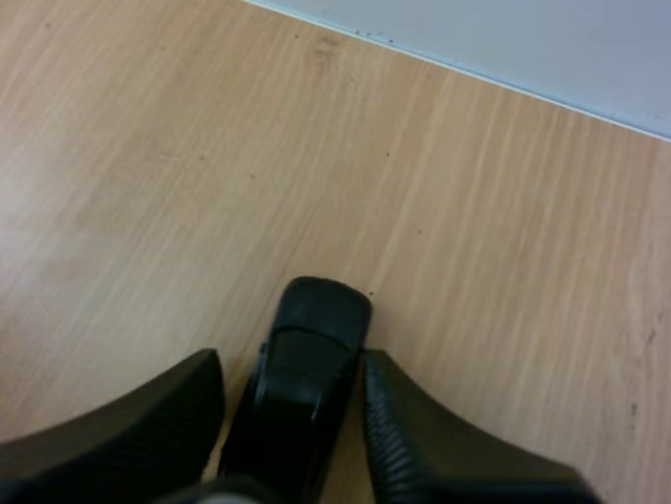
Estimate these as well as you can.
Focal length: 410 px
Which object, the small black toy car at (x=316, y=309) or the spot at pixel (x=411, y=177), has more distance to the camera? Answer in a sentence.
Of the small black toy car at (x=316, y=309) and the spot at pixel (x=411, y=177), the one sitting further away is the spot at pixel (x=411, y=177).
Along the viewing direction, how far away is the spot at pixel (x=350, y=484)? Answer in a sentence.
The z-distance from the camera to the spot at pixel (x=350, y=484) is 4.4 inches.
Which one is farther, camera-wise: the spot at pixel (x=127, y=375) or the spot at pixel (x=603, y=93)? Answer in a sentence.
Of the spot at pixel (x=127, y=375) and the spot at pixel (x=603, y=93), the camera is farther from the spot at pixel (x=603, y=93).
